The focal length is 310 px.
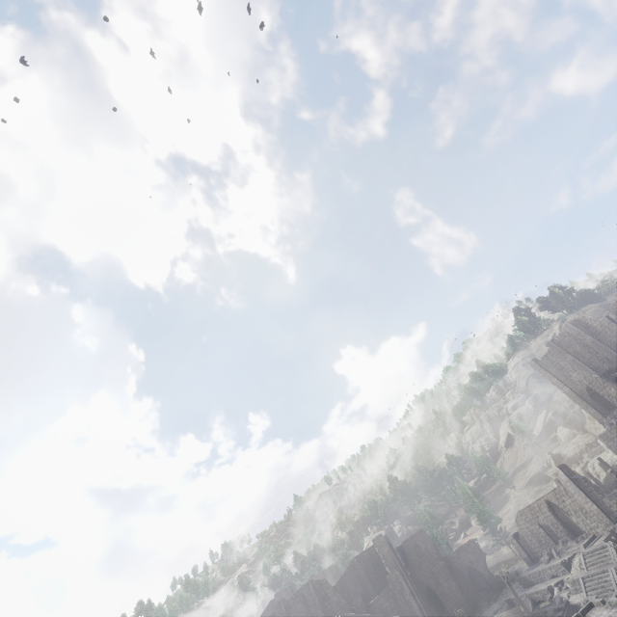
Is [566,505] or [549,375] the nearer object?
[566,505]

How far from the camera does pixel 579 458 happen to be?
64.4 m

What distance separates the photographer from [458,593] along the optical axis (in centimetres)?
4400

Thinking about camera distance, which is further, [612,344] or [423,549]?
[423,549]

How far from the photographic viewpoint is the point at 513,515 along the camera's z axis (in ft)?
222

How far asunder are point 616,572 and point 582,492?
7.58 meters

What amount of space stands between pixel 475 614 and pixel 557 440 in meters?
55.3

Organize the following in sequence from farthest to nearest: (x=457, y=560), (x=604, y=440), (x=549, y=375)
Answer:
1. (x=549, y=375)
2. (x=457, y=560)
3. (x=604, y=440)

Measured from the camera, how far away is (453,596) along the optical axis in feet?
144

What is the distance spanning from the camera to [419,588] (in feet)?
150

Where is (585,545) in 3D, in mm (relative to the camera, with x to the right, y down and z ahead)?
(28399, 24250, 31609)

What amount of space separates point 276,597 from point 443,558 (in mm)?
34762

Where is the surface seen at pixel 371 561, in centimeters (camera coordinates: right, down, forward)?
(943, 3779, 4606)

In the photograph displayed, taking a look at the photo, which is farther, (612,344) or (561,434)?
(561,434)

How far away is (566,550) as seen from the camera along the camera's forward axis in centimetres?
3438

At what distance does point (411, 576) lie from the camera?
154 feet

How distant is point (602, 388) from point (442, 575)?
114 feet

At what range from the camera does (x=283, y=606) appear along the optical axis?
127 feet

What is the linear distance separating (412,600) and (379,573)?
8.66 m

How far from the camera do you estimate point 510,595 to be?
38219mm

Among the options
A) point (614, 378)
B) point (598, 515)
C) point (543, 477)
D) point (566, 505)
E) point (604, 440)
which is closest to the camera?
point (598, 515)

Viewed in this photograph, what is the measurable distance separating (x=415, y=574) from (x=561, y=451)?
47.6 metres

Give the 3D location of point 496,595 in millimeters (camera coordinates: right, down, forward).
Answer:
(25927, 39454, 42438)
